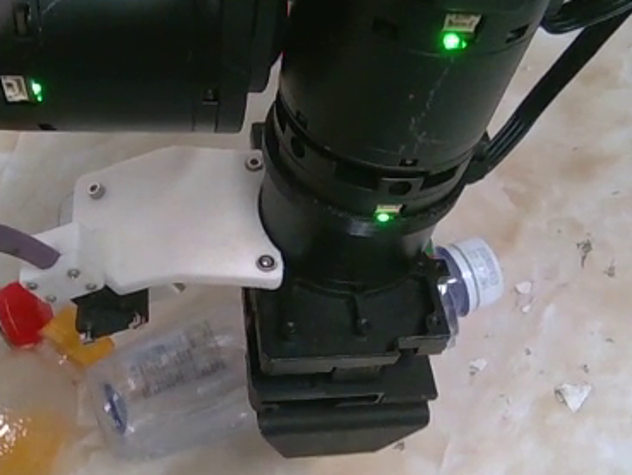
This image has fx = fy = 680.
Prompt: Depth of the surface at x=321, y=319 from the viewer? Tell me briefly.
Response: The distance between the lens and the surface at x=321, y=319 is 205mm.

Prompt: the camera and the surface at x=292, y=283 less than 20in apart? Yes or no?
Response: Yes.

